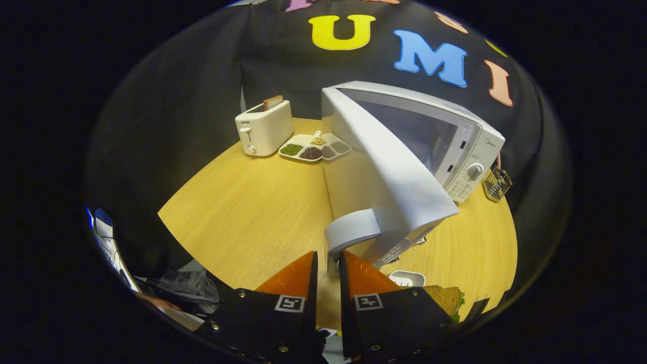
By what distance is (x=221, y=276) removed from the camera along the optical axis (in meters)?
0.224

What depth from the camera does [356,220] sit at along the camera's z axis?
0.113 metres

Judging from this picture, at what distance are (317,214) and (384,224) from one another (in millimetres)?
250

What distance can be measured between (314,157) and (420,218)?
442mm

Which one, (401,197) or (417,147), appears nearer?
(401,197)

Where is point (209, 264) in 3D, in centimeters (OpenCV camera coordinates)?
(-24.2, 17.8, 23.9)

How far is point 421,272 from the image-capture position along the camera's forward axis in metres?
0.234

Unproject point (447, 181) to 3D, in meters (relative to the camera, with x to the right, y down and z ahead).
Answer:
(0.294, -0.019, 0.330)

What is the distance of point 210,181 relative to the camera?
42.0 centimetres

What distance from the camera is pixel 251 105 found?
0.828 metres

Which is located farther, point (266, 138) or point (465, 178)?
point (266, 138)

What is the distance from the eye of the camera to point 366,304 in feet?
0.198

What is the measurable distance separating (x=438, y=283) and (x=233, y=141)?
3.800ft

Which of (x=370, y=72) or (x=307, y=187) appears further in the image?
(x=370, y=72)

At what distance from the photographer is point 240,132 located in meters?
0.429

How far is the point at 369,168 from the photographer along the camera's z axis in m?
0.117

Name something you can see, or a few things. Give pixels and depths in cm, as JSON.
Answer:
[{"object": "door handle", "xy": [349, 230], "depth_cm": 10.9}]

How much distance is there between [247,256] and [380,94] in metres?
0.431
